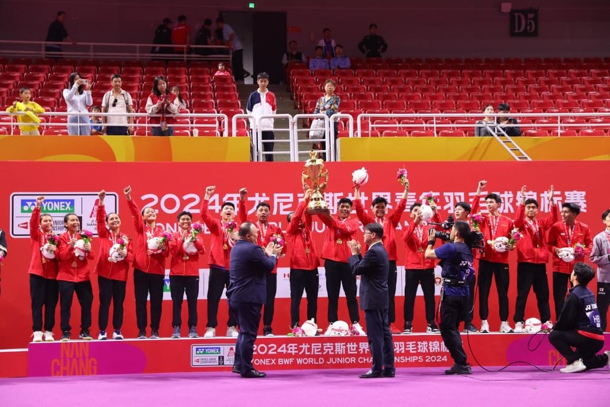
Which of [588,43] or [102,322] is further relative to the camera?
[588,43]

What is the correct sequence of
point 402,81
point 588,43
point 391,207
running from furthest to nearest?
point 588,43, point 402,81, point 391,207

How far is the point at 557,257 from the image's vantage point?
9.47 meters

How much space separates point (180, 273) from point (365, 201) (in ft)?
9.43

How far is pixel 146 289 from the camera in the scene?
9.05 m

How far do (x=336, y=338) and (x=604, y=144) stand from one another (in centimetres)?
555

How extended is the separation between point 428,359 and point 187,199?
388 centimetres

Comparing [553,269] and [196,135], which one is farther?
[196,135]

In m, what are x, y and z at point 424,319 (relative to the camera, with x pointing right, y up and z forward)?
(1.64, -1.59, 10.53)

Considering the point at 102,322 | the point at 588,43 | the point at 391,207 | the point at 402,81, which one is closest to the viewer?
the point at 102,322

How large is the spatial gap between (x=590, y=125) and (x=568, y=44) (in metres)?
8.38

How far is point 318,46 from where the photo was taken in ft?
56.5

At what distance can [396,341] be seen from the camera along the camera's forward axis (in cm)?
874

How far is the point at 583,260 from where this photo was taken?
10.0 m

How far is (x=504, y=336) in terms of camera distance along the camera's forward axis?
885 cm

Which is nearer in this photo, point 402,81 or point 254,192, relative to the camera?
point 254,192

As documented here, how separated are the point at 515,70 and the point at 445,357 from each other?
10148mm

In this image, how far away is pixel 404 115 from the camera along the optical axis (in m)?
11.1

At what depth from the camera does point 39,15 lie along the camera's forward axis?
17.6 meters

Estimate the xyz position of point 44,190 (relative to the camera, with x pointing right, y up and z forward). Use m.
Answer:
(-3.45, 0.17, 10.16)

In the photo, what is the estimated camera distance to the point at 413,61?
17.7m

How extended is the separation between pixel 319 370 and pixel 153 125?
4.27 meters

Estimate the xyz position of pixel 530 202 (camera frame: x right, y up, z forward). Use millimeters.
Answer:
(2841, 8, 9656)
